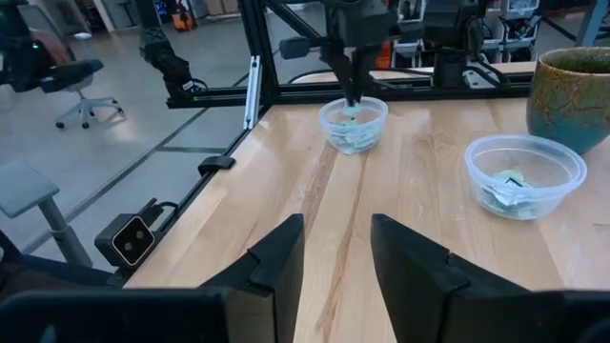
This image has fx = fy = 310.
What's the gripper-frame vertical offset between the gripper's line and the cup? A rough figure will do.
1 centimetre up
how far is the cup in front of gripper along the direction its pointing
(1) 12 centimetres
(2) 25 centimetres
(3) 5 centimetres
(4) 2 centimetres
2
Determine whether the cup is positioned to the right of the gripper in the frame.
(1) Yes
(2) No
1
